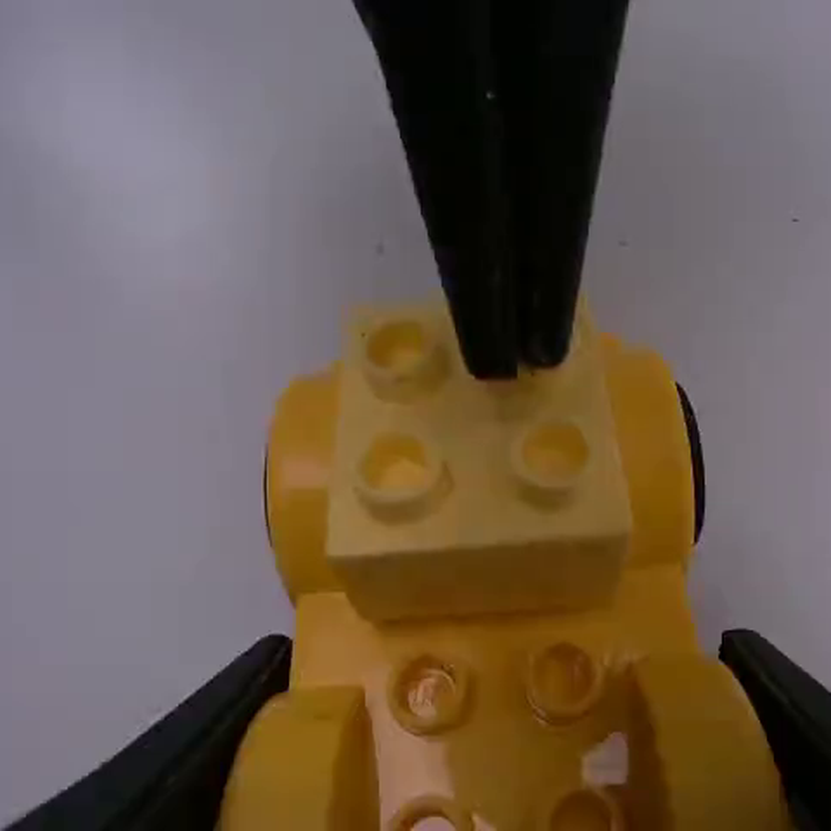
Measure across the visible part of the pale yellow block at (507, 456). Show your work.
Real size ≈ 3.2 cm
Opposite edges: (333, 466), (619, 450)
Apparent size = √((619 − 333)² + (466 − 450)²) = 286 px
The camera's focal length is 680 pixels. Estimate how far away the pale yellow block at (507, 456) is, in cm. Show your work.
Depth = focal length × real size / apparent size = 680 × 3.2 / 286 = 7.6 cm
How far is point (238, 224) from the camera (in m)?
0.163
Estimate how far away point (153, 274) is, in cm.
15.5
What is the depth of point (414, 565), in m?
0.074
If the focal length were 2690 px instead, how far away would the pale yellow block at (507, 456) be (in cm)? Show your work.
Depth = focal length × real size / apparent size = 2690 × 3.2 / 286 = 30.1 cm
